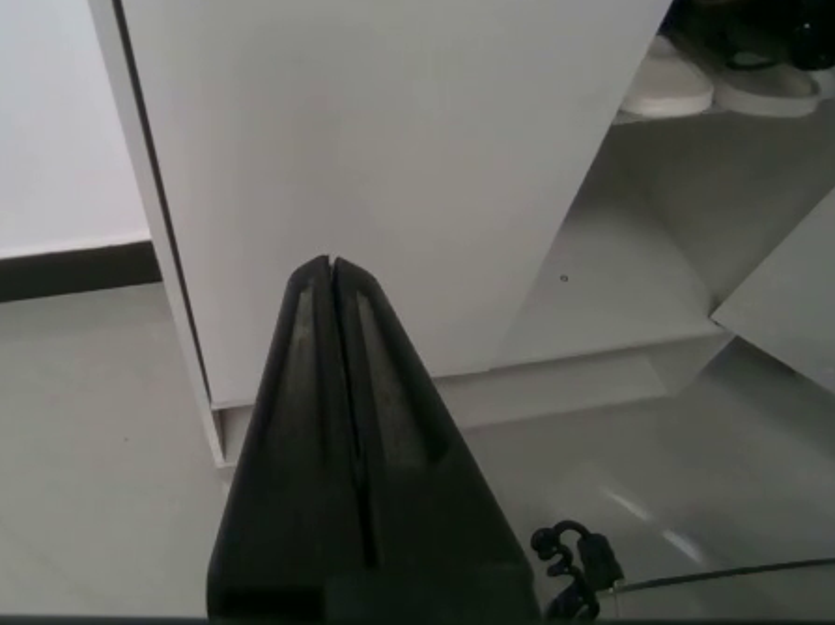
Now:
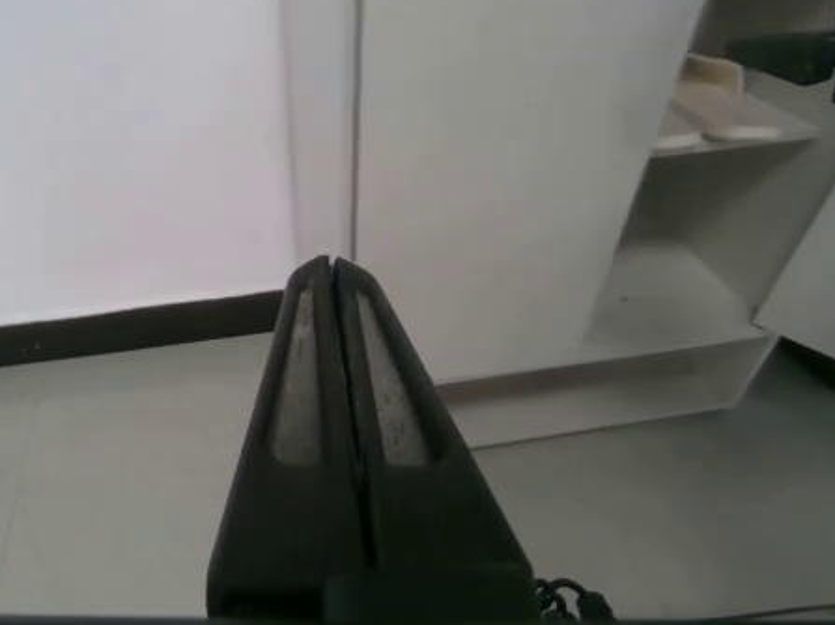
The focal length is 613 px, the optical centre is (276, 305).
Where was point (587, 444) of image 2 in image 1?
[502, 439]
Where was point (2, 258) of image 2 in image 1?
out of view
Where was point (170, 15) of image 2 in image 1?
out of view
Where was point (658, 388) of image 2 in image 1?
[594, 374]
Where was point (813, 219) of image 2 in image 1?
[806, 209]
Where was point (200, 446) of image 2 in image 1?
[59, 429]
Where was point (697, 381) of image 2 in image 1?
[641, 366]
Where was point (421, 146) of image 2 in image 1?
[233, 134]
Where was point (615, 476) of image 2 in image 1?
[526, 480]
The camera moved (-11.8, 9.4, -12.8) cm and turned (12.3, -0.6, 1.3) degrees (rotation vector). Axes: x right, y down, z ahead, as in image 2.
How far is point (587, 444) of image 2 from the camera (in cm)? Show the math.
Match in image 1: (502, 439)
Lens distortion: small
With the camera's turn undone = (502, 439) rotated by (-12.3, 0.6, -1.3) degrees = (531, 581)
Shift in y = 581 - 444 = 137 px
Pixels from centre = 581 - 305 = 276 px
Depth = (focal length * move down - pixels from centre * move ahead) / shift = (613 * 9.4 - 276 * (-12.8)) / 137 = (5762.2 - (-3532.8)) / 137 = 9295 / 137 = 67.8 cm
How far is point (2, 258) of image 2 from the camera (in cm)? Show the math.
Match in image 1: out of view, so can't triangulate
Estimated depth: about 69.9 cm
